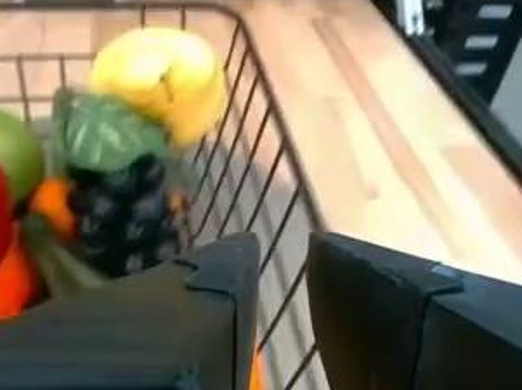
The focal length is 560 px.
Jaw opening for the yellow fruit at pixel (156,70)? 7.1cm
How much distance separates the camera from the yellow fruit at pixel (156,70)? 29.4cm
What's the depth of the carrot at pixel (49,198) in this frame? 28.5cm
